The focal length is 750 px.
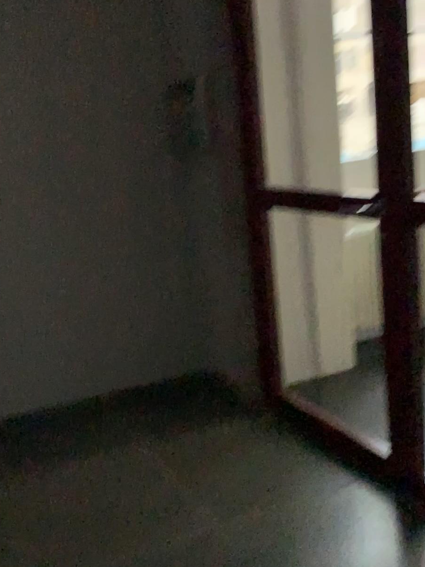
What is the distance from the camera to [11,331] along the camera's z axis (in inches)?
146

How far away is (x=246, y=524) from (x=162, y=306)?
1.59 m

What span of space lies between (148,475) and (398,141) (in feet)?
5.52

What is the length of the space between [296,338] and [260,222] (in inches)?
29.6

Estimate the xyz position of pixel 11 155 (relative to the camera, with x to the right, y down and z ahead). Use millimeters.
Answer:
(-970, -619, 3576)

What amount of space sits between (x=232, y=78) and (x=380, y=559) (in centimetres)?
213

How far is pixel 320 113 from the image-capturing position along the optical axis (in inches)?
150

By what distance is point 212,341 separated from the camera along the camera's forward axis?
404 cm

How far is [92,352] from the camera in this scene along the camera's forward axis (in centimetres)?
391

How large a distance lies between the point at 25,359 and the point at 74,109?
1.27m

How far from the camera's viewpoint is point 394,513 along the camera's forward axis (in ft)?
8.79

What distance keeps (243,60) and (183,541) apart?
2.07 meters

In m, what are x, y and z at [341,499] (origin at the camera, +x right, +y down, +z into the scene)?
(0.48, 0.81, 2.82)

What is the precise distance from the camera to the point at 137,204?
3.90 metres

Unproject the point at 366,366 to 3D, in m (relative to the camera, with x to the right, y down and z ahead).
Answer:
(0.88, 0.48, 4.37)

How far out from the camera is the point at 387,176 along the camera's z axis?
2.59 m

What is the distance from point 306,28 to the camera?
3696 millimetres

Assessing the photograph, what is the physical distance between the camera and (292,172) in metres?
3.87
